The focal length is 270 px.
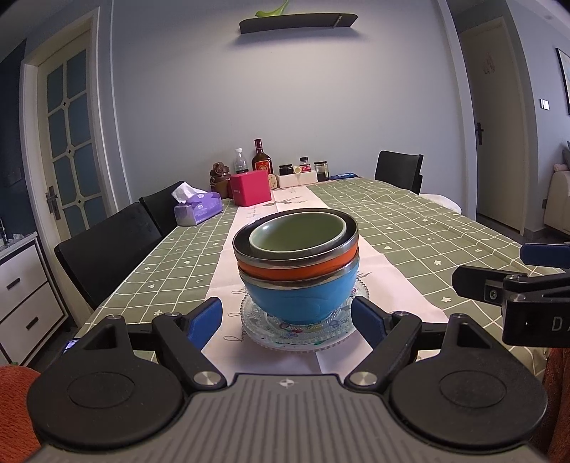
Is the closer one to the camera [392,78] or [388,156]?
[388,156]

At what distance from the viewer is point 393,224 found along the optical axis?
0.575m

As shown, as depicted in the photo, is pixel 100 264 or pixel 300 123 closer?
pixel 100 264

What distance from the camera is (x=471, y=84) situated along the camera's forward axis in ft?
6.734

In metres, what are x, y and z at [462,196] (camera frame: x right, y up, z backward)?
(1.173, 0.274, -1.462)

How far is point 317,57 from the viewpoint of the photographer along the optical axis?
3.794ft

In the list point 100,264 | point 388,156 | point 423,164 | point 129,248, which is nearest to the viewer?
point 100,264

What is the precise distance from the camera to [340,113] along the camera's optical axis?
1.265m

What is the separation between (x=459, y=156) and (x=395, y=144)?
0.493 meters

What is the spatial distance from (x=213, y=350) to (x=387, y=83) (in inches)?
59.61

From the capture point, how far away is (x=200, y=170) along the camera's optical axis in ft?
4.281

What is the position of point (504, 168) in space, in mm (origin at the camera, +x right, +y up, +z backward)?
(2224, 705, -1933)

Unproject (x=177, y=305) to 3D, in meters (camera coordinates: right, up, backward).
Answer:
(-0.168, -0.105, -0.379)

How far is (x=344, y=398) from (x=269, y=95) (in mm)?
1392

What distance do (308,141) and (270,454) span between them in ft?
4.531

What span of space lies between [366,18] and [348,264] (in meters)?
1.580

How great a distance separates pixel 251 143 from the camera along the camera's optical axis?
128.4cm

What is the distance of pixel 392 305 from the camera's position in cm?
30.2

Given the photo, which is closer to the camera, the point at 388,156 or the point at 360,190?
the point at 360,190

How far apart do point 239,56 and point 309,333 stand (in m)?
1.378

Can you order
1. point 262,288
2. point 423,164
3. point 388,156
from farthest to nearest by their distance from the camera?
point 423,164, point 388,156, point 262,288

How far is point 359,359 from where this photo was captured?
0.778 feet

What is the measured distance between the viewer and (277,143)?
129.5 centimetres
